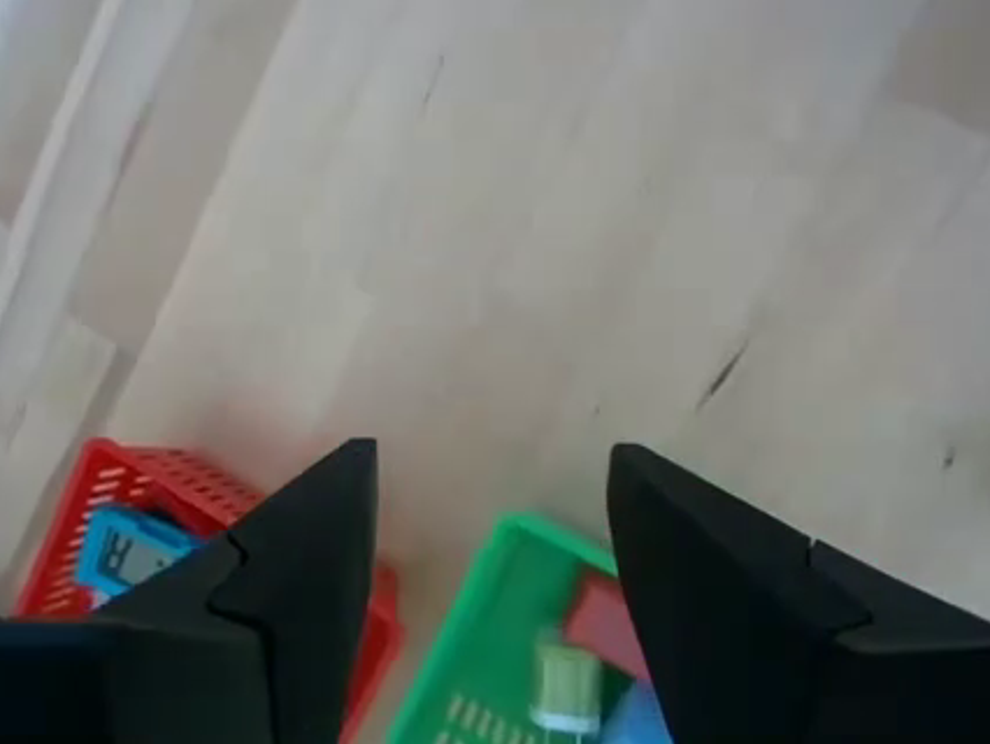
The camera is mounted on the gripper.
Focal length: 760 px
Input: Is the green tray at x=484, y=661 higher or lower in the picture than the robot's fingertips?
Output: lower
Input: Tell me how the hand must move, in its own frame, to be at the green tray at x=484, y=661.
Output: right by 17 millimetres, then down by 188 millimetres, then forward by 165 millimetres
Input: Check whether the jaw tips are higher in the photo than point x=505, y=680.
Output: yep
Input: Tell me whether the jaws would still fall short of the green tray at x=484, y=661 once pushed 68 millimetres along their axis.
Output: yep
